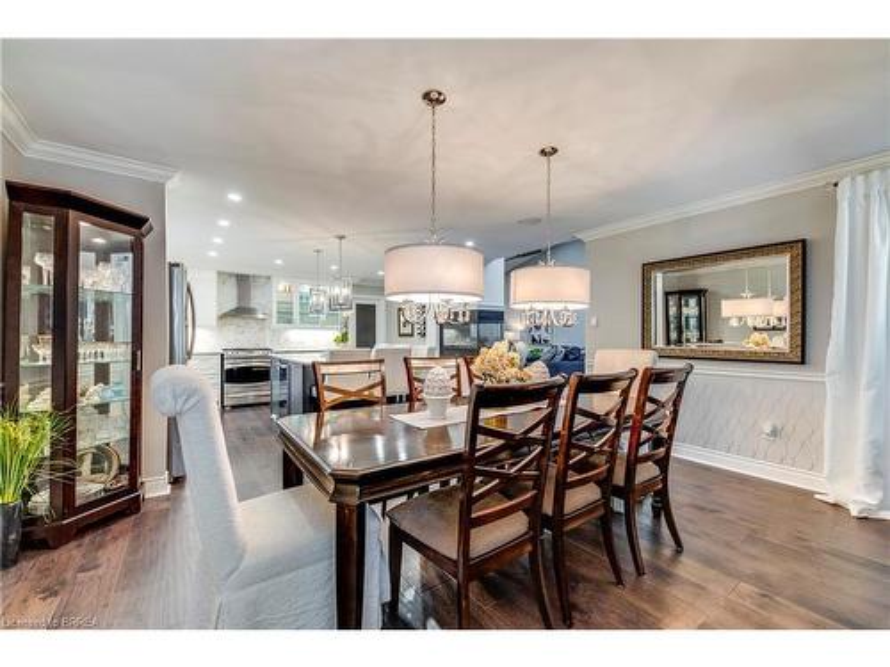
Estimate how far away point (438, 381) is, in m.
2.110
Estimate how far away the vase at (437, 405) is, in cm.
209.0
